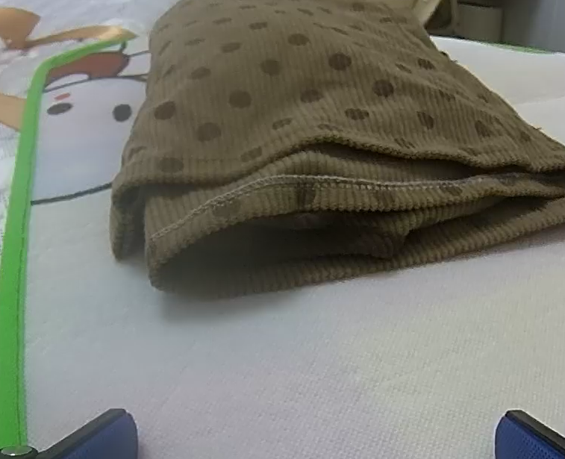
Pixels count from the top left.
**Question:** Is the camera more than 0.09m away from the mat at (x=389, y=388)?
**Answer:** yes

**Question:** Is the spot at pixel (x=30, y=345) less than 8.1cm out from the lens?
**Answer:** no

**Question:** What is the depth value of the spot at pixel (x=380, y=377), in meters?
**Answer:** Around 0.172m.

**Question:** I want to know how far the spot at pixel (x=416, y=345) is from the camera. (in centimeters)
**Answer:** Roughly 18.3cm from the viewpoint.

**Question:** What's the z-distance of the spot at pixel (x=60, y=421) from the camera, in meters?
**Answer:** Looks like 0.159m.

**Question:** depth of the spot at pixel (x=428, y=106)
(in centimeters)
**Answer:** Its depth is about 24.6cm.

